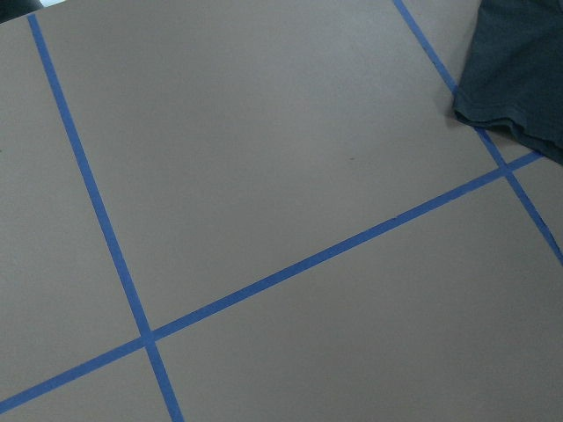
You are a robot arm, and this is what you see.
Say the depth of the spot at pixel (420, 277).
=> 40 cm
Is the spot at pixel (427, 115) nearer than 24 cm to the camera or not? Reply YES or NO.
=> NO
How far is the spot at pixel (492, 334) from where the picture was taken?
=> 39 cm
